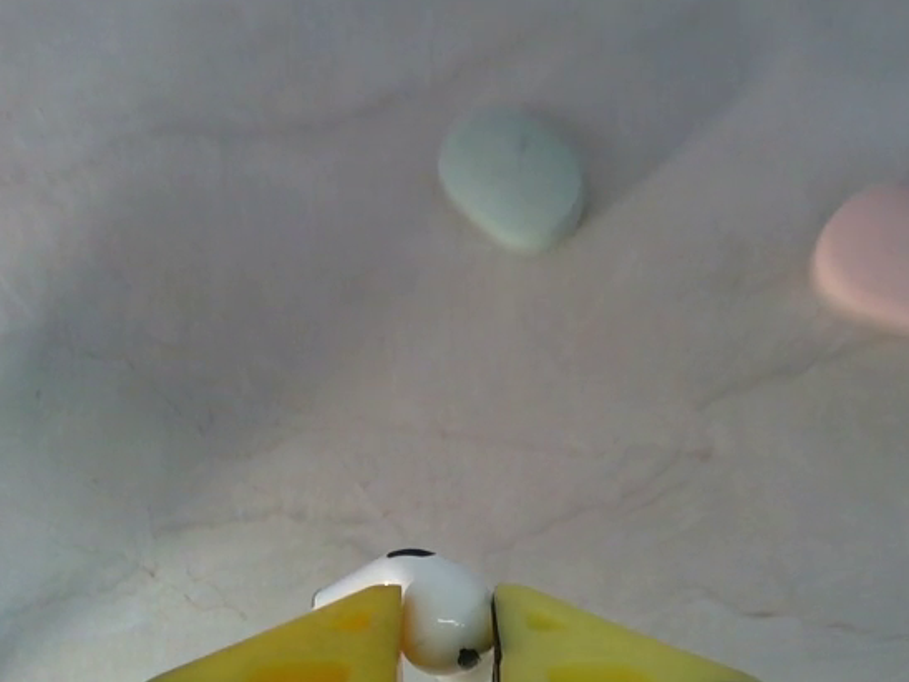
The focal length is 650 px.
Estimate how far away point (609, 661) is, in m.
0.069
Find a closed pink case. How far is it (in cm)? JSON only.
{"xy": [904, 261], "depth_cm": 19.6}
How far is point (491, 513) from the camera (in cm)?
24.6
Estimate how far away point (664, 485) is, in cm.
22.9
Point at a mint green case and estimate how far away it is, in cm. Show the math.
Location: (513, 178)
Edges: (453, 127), (576, 225)
Span in pixels = sqrt((576 - 453)^2 + (225 - 127)^2) = 157 px
Physical span: about 6.1 cm
Depth = focal length * physical span / span in pixels = 650 * 6.1 / 157 = 25.3 cm
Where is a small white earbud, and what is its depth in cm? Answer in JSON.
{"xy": [445, 611], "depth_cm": 8.7}
